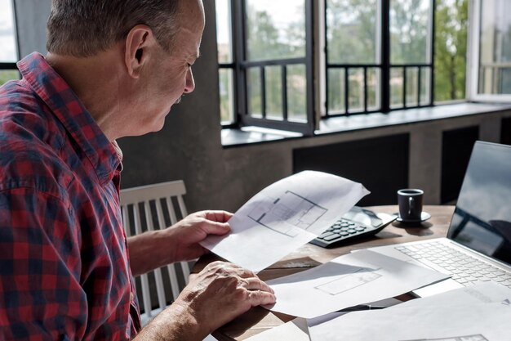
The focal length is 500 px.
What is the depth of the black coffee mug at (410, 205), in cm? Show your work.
Edge pixels: (410, 188), (410, 221)
Actual size ≈ 9.3 cm
Size in the image = 221 - 188 = 33 px
Distance = focal length · actual size / size in the image = 500 · 9.3 / 33 = 140.9 cm
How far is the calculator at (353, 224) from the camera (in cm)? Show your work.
Edge pixels: (310, 242), (397, 215)
Actual size ≈ 24.2 cm
Size in the image = √((397 - 310)² + (242 - 215)²) = 91 px
Distance = focal length · actual size / size in the image = 500 · 24.2 / 91 = 133.0 cm
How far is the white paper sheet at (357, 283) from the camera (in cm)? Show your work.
Edge pixels: (268, 308), (429, 268)
Actual size ≈ 32.6 cm
Size in the image = √((429 - 268)² + (308 - 268)²) = 166 px
Distance = focal length · actual size / size in the image = 500 · 32.6 / 166 = 98.2 cm
